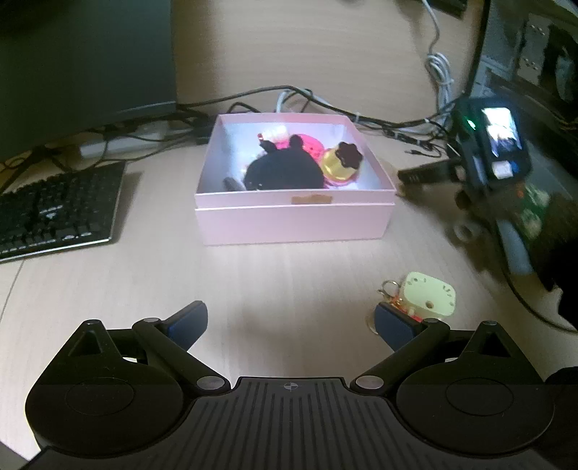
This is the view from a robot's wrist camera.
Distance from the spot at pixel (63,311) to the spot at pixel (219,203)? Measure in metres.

Somewhere around 0.208 m.

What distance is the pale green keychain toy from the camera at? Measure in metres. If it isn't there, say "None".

I'd estimate 0.214 m.

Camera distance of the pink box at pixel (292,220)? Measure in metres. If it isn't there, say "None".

The camera is 0.260 m from the pink box at pixel (292,220).

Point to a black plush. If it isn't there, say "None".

(282,169)

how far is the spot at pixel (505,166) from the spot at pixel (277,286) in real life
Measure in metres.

Around 0.242 m, point to point.

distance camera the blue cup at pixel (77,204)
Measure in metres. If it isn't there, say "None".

None

